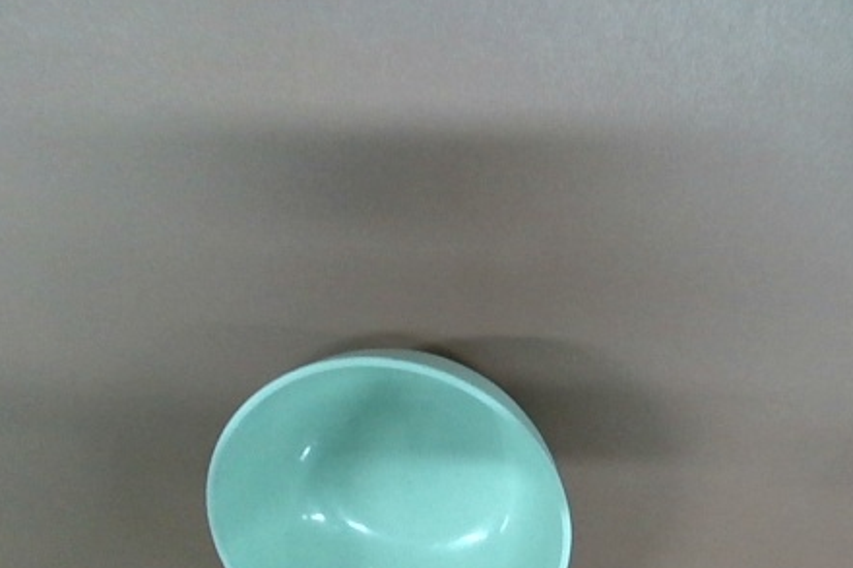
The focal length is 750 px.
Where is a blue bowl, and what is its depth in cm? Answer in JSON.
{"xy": [390, 506], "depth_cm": 32.3}
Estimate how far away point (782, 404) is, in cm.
29.3
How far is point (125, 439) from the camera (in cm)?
32.7
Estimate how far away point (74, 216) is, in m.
0.29
